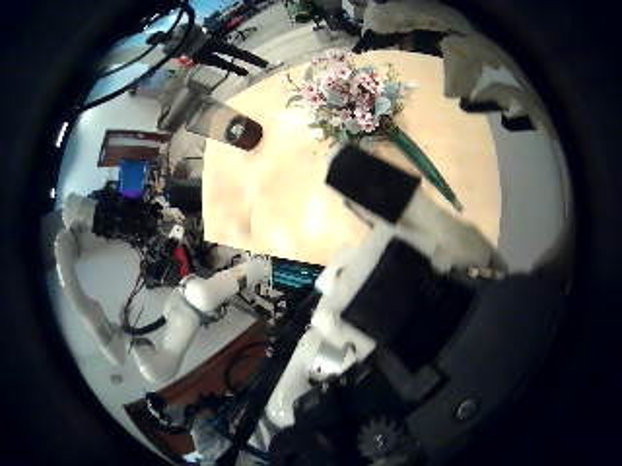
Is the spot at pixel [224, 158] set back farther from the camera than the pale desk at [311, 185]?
Yes

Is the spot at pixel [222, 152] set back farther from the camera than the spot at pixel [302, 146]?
Yes

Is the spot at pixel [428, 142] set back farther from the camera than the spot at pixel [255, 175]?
No

